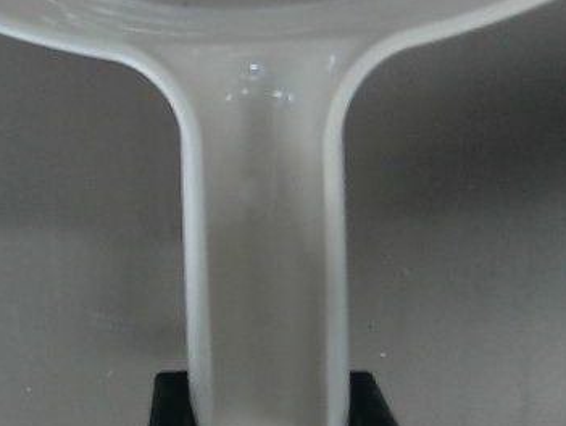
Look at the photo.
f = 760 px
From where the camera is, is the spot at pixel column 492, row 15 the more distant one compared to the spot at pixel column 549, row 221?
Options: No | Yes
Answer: No
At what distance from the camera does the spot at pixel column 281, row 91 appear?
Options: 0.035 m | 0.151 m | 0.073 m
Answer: 0.151 m
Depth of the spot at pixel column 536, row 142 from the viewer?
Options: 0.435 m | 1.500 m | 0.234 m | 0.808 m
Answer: 0.234 m
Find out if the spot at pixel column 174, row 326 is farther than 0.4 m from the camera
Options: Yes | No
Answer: No
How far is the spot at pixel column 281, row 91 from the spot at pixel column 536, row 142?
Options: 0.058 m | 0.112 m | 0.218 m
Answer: 0.112 m
